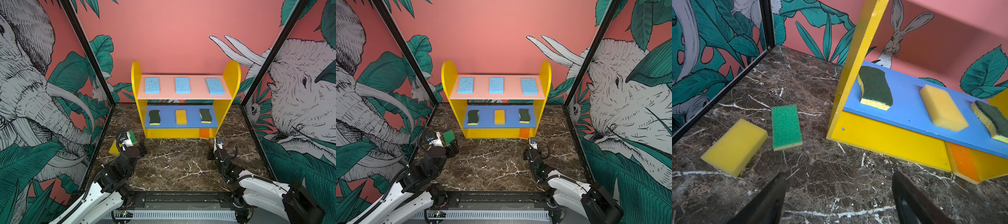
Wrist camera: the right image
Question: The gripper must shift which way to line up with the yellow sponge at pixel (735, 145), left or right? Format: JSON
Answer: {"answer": "left"}

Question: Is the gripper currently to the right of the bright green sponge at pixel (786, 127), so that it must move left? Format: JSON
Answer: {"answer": true}

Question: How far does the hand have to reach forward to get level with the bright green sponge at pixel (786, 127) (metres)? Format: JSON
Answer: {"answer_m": 0.220}

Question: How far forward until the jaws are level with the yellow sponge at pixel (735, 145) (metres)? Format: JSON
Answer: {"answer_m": 0.152}

